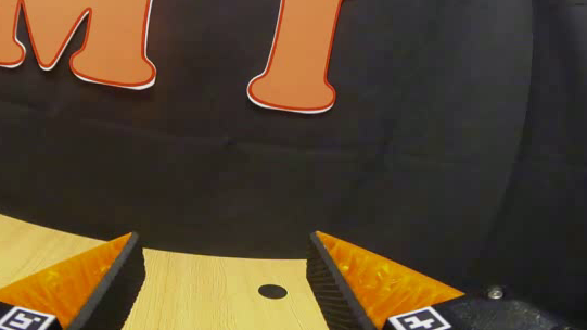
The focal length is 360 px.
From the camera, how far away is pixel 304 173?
66.4cm

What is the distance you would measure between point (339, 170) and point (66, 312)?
622 millimetres

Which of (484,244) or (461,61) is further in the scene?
(484,244)

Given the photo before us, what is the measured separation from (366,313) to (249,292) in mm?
565

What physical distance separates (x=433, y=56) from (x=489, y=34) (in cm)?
19.6

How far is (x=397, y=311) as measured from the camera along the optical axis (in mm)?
98

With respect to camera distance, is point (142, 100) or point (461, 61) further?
point (461, 61)

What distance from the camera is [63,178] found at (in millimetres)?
550

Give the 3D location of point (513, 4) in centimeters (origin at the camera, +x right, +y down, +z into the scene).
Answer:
(60.0, -40.1, 68.1)

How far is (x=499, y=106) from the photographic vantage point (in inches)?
29.23

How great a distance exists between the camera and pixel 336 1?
557 mm

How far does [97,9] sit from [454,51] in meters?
0.708

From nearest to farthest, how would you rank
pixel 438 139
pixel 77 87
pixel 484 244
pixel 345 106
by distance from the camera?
pixel 77 87
pixel 345 106
pixel 438 139
pixel 484 244

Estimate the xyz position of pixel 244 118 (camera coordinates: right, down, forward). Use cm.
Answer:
(-8.3, -8.9, 58.7)

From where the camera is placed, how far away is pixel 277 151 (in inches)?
24.78

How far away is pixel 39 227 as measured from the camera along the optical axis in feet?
1.919

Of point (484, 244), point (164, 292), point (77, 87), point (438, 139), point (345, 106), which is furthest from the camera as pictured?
point (484, 244)

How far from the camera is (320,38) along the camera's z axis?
572 mm

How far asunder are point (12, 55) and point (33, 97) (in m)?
0.094

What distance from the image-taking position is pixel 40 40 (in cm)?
43.0

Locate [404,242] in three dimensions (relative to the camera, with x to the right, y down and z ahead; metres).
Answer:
(0.266, 0.219, 0.792)

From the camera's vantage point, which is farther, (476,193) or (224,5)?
(476,193)

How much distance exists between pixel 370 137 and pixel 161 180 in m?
0.404
